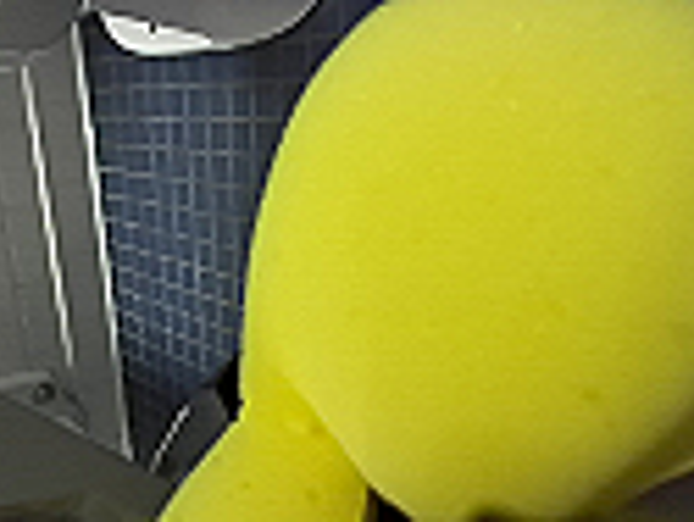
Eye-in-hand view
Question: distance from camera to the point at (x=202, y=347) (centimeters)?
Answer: About 93.0 centimeters from the camera.

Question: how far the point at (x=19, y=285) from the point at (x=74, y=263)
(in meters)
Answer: Estimated: 0.113 meters.

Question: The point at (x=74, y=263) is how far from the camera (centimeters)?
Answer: 102.8 centimeters, roughly.

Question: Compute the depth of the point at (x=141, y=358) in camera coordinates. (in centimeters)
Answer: It's about 108.2 centimeters away.

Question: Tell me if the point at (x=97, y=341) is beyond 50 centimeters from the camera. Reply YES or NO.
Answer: YES

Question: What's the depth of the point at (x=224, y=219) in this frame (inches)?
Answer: 31.8 inches or so.

